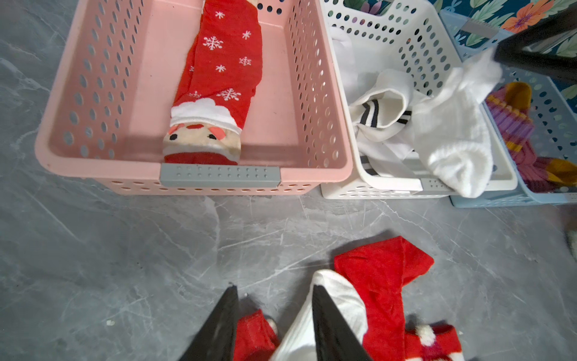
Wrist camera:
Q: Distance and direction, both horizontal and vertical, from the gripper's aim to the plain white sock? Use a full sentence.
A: Before approaching the plain white sock, the arm must first move 17.1 cm to the right and 4.0 cm up.
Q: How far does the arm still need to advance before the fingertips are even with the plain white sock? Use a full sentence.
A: The forward offset of the plain white sock from the gripper's fingertips along the gripper's axis is 13.5 cm.
